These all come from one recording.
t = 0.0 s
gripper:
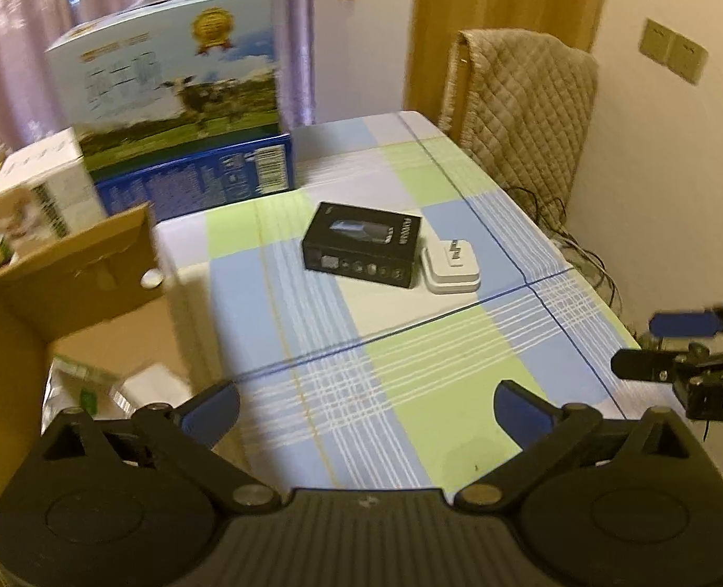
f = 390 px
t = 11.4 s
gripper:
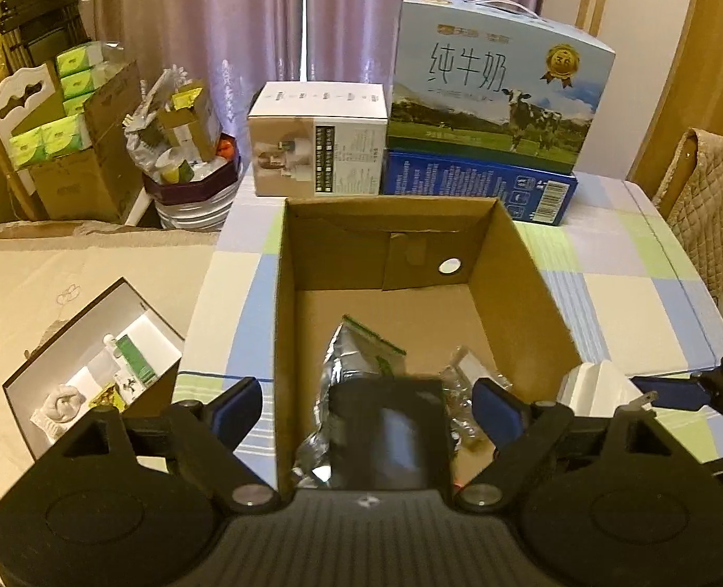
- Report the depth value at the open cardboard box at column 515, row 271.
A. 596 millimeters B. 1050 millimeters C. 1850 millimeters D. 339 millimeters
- D.
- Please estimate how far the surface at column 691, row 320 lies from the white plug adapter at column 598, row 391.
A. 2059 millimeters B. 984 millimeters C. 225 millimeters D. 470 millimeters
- D.
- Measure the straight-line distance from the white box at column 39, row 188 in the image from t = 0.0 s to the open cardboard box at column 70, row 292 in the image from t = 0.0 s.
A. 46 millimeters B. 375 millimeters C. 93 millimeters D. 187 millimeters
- D.
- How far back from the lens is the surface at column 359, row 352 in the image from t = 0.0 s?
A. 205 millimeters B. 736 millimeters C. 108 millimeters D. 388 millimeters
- D.
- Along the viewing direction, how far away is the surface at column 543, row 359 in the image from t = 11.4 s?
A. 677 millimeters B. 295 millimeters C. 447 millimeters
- B.
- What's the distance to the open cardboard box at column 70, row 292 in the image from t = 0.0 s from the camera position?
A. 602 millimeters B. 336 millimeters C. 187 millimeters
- B.
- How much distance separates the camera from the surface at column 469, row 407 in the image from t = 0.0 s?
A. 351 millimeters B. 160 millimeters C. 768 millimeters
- A.
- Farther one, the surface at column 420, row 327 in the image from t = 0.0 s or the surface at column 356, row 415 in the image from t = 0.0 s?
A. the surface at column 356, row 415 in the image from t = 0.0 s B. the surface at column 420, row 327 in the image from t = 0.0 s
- B.
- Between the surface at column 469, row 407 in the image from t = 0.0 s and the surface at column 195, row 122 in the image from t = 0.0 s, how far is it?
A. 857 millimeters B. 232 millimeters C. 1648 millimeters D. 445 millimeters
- D.
